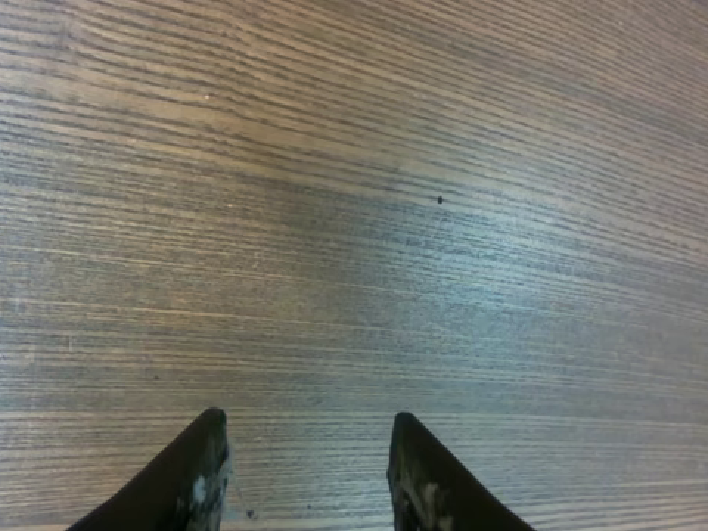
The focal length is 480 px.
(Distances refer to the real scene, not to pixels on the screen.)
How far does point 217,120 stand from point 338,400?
105 millimetres

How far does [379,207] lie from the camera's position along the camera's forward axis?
0.17m

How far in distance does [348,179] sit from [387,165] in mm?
15

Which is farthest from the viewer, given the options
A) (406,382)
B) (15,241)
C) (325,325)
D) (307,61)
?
(406,382)

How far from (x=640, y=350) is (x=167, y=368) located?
0.713ft

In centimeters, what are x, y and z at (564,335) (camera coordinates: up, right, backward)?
(-3.1, 9.1, -21.6)

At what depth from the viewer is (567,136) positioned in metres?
0.19

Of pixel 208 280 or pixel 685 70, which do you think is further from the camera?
pixel 685 70

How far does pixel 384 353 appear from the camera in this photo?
17.9 centimetres

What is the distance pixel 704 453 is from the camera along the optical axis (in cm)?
28.3

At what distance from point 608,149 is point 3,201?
21.5cm

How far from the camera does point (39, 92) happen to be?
11.7cm

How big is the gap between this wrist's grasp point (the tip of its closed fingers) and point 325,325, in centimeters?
7.3

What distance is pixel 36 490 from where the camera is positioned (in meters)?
0.14

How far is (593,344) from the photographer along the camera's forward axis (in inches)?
8.86

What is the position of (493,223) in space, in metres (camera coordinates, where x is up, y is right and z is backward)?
(0.016, 0.052, -0.187)

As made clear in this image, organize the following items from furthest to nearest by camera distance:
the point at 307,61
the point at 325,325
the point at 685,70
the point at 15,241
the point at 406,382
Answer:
the point at 685,70 > the point at 406,382 > the point at 325,325 > the point at 307,61 > the point at 15,241

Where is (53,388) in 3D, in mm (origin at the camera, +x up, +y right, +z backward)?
(-36, -89, -134)

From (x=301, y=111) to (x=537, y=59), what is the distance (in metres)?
0.09

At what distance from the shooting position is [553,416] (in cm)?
22.5

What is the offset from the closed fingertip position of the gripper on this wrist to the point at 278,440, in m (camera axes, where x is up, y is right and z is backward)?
(-0.028, -0.019, -0.074)

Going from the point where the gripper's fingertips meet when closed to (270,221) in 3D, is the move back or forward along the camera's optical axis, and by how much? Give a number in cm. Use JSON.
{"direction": "forward", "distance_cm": 5.6}

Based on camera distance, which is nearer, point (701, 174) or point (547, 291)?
point (547, 291)

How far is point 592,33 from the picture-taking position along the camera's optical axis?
18.6cm

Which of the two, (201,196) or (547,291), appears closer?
(201,196)

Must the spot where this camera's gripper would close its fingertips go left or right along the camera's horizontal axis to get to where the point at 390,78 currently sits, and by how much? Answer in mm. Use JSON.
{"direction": "right", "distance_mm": 20}

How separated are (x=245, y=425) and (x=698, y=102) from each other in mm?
231
